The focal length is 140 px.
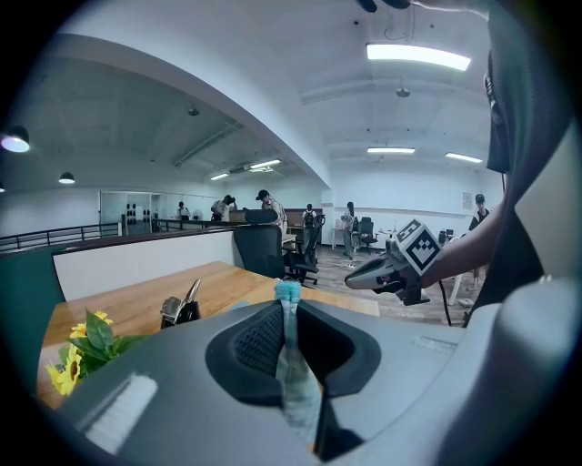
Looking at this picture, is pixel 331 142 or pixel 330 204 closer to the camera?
pixel 331 142

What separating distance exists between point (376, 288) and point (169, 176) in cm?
646.0

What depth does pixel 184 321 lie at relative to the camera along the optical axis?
0.717 feet

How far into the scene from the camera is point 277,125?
152.5cm

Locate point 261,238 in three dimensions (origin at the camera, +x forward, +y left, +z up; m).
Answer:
(1.194, 0.258, -0.052)

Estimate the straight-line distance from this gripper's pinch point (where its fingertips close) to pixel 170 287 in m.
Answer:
0.720

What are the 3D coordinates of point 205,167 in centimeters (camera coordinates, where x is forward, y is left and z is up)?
(484.8, 351.9, 272.3)

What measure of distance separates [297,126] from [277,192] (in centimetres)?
318.5

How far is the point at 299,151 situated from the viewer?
212.9 centimetres

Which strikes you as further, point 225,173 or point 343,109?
point 225,173

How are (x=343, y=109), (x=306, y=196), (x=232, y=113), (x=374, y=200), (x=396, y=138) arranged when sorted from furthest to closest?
(x=306, y=196)
(x=374, y=200)
(x=396, y=138)
(x=343, y=109)
(x=232, y=113)

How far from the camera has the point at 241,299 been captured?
0.496m

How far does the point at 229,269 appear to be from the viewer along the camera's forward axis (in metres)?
0.777

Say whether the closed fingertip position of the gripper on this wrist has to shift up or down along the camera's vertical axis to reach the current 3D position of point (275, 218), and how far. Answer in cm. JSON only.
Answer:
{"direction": "up", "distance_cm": 17.8}

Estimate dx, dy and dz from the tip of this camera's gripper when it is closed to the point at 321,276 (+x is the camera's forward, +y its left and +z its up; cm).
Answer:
(232.7, -56.8, -76.6)

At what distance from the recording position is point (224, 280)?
0.638m

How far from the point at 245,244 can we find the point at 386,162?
4.870 m

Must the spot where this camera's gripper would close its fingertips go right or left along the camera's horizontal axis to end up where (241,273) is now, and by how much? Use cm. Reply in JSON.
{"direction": "left", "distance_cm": 28.9}

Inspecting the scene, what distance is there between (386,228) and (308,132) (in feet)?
12.312

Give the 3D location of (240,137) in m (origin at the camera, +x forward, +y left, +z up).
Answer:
(3.218, 1.381, 2.616)

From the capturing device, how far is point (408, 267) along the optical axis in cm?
18.7

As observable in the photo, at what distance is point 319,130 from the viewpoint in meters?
2.913

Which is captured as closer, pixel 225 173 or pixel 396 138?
pixel 396 138

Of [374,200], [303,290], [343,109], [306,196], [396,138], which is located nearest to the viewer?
[303,290]

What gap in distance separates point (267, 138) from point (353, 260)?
3300 mm

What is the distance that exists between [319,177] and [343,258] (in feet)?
7.323

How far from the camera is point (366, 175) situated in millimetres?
3929
